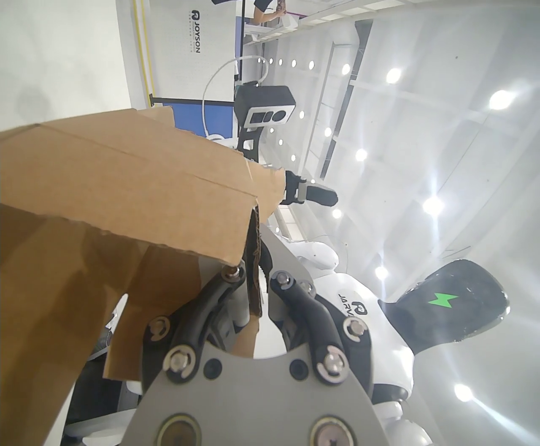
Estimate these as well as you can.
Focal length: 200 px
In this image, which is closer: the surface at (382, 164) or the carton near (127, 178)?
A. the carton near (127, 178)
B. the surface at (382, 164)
A
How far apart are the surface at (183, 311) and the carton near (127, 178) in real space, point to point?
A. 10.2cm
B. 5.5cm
B
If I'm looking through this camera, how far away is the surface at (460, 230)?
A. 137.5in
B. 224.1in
A
